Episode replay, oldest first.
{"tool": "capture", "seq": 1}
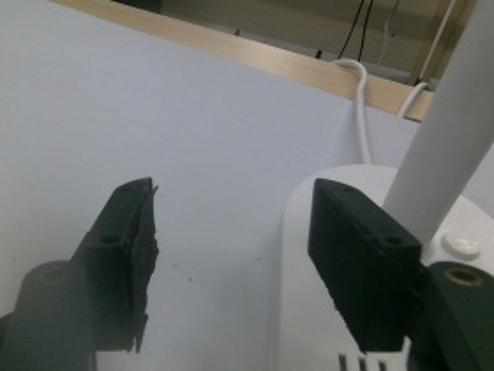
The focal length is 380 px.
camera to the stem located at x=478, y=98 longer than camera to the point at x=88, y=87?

No.

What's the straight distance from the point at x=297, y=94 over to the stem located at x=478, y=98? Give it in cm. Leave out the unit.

21.2

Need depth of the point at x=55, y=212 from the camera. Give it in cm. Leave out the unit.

20.3

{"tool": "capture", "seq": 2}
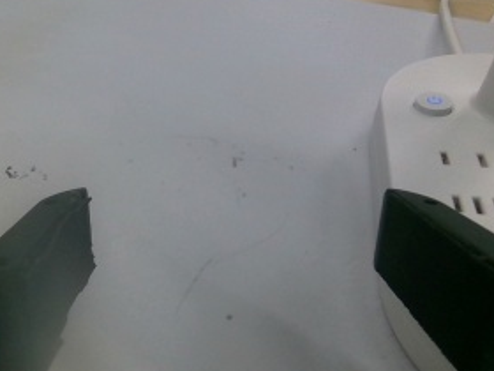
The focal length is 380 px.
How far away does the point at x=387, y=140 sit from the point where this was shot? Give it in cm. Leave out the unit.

17.1

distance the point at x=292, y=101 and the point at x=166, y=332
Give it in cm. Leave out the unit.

16.0

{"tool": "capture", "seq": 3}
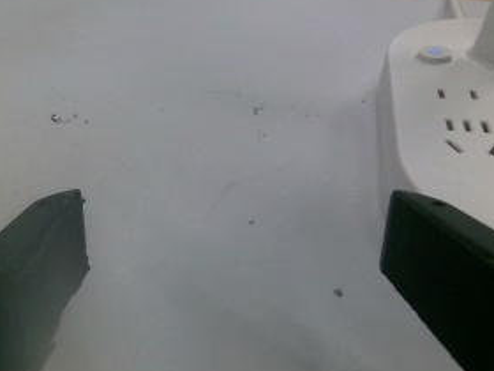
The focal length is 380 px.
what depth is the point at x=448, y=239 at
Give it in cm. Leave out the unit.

8.1

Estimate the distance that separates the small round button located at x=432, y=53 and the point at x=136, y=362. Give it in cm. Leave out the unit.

20.0

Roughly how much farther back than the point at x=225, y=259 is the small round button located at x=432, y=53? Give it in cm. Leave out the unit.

4.8

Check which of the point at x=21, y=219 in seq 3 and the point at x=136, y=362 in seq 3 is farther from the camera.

point at x=136, y=362 in seq 3

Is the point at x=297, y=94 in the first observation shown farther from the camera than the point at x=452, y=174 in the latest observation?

Yes.

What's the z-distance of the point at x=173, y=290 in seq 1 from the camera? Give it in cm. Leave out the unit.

17.6

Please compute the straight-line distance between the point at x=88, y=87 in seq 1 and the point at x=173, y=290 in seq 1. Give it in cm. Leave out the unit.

21.0

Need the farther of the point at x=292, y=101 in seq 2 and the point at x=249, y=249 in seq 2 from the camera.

point at x=292, y=101 in seq 2

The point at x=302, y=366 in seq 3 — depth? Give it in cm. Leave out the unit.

12.9

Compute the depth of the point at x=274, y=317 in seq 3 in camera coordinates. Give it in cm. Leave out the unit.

14.1

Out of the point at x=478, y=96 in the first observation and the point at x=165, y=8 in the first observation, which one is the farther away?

point at x=165, y=8 in the first observation

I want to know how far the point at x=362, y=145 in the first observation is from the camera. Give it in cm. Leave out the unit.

25.3

